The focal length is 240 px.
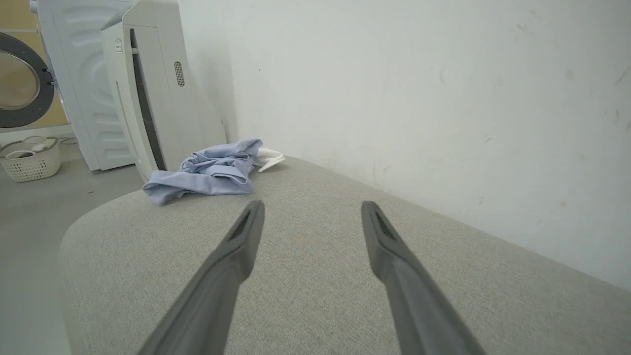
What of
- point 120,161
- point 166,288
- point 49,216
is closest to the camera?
point 166,288

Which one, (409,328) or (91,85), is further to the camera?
(91,85)

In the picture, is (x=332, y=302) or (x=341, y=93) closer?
(x=332, y=302)

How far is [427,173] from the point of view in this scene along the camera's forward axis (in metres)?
0.58

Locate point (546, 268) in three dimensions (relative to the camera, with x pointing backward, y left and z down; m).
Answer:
(-0.298, -0.294, 0.093)

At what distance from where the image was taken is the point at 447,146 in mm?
529

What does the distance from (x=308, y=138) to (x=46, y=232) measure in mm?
1193

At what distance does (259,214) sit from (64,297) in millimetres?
362

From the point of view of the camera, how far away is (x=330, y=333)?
0.22m

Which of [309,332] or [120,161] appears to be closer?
[309,332]

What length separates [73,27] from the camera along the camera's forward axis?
1.10 m

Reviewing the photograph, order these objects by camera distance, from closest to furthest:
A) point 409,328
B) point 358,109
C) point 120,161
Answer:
1. point 409,328
2. point 358,109
3. point 120,161

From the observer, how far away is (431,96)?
521 mm

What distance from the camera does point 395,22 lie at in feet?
1.71

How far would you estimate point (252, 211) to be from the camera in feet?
0.33

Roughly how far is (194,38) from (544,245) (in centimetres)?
152.3

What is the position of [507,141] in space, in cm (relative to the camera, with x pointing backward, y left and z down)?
(-45.1, -36.2, -10.4)

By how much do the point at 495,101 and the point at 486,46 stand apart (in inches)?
3.93

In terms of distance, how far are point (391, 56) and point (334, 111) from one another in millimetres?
214

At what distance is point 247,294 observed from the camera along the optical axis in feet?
0.84

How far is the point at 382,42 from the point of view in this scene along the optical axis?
55.4cm

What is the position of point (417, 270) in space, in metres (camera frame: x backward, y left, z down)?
(-0.073, -0.031, 0.023)

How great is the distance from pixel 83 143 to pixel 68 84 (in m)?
0.32
